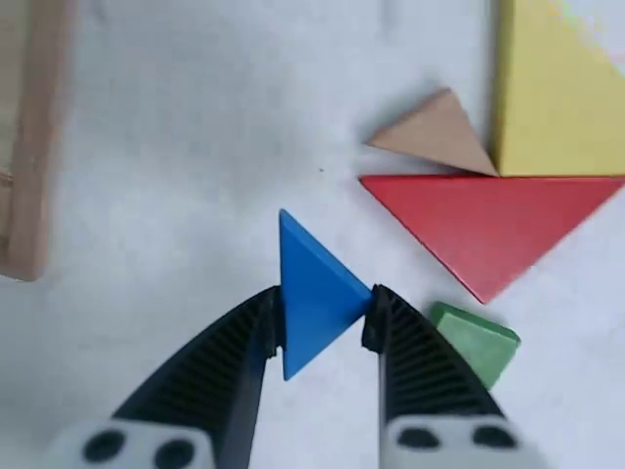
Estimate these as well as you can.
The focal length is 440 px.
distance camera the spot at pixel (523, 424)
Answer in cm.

around 19.5 cm

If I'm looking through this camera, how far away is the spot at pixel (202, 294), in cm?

around 17.3 cm

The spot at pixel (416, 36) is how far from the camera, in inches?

around 5.6 in

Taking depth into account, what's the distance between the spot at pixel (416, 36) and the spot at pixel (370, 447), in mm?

around 169 mm

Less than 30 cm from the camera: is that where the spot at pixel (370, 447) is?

yes

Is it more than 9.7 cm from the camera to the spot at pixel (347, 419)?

yes

